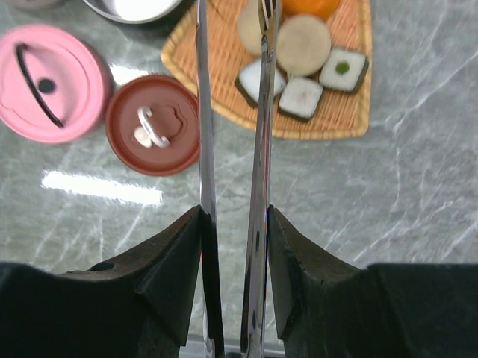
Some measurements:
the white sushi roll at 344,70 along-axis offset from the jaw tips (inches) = 7.9
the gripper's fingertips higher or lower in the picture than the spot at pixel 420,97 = lower
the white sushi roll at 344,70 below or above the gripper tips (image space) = above
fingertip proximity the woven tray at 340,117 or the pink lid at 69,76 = woven tray
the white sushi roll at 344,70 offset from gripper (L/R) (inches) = right by 4.3
